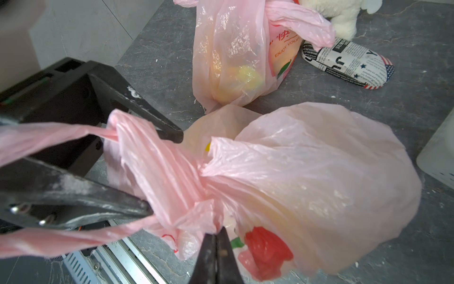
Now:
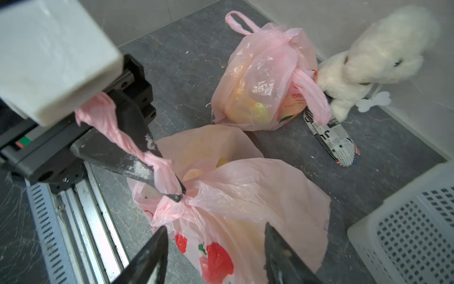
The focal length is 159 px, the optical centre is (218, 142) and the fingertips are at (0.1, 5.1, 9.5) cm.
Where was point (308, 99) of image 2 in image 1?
[297, 26]
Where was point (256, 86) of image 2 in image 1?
[231, 48]
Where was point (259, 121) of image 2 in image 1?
[251, 87]
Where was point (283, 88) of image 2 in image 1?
[261, 33]
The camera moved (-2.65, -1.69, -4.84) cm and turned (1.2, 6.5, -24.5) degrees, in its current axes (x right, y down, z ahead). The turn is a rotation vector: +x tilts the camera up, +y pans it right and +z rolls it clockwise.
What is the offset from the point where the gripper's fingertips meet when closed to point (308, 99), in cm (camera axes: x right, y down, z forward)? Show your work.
Same point in image 1: (297, 26)
Lens distortion: small, but non-square pixels can throw off triangulation
Depth: about 27.4 cm
Right of the camera: about 15.5 cm
Down from the camera: about -6.9 cm
From the fingertips = (right, down, depth) - fingertips = (15.5, -6.9, 27.4) - (0.1, 5.1, 9.5) = (15.4, -12.0, 17.9) cm
Between the fingers? no
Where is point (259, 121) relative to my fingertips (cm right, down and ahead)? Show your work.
Same point in image 1: (251, 87)
Lens distortion: small, but non-square pixels can throw off triangulation
Depth: about 32.3 cm
Right of the camera: about 8.2 cm
Down from the camera: about -4.0 cm
From the fingertips = (right, down, depth) - fingertips = (8.2, -4.0, 32.3) - (0.1, 5.1, 9.5) = (8.1, -9.1, 22.8) cm
Between the fingers? no
